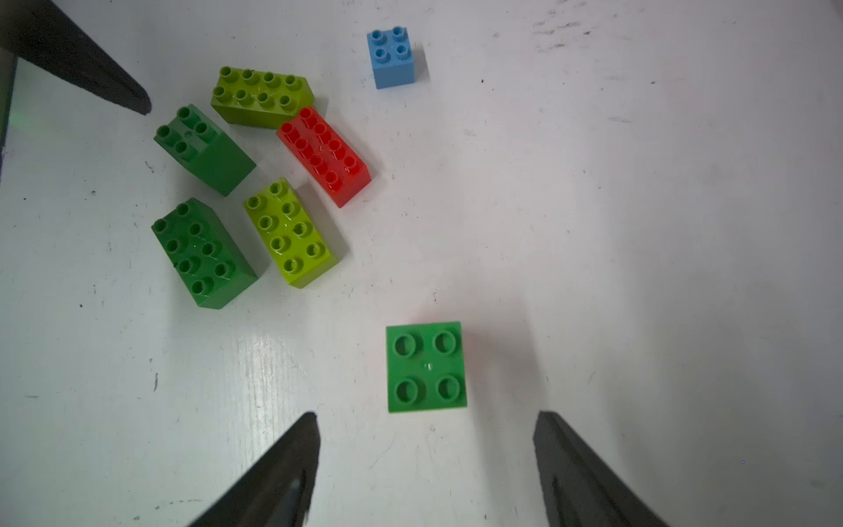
Cutting the photo along a vertical line between the dark green square and the green square brick seen at 426,367, which half, left or right, would the green square brick seen at 426,367 end up in?
a) right
b) left
a) right
Which way could the green square brick seen at 426,367 slide in the image and risk hitting the dark green square, left or right?
a) right
b) left
b) left
Would the camera flash's light be stronger by the time it reached the green square brick seen at 426,367 than at the dark green square?
a) yes
b) no
a) yes
